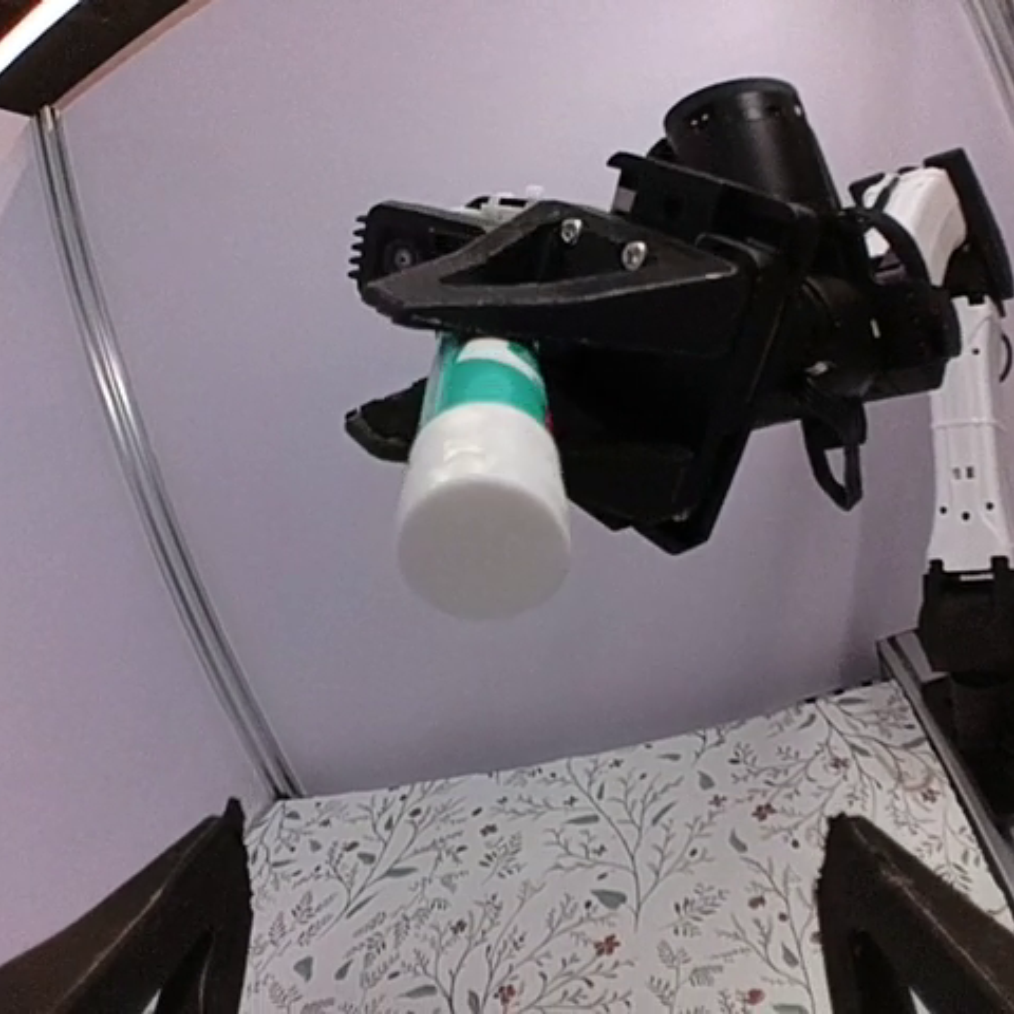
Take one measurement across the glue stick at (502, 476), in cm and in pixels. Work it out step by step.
True span ≈ 2.1 cm
Opposite edges: (406, 476), (560, 476)
Apparent span = 560 - 406 = 154 px
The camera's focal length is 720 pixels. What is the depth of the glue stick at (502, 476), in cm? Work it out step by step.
Depth = focal length × true span / apparent span = 720 × 2.1 / 154 = 9.8 cm
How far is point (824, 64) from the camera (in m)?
0.55
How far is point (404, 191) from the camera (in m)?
0.66
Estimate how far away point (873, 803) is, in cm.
45.6
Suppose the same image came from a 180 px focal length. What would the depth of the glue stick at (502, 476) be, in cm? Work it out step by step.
Depth = focal length × true span / apparent span = 180 × 2.1 / 154 = 2.5 cm
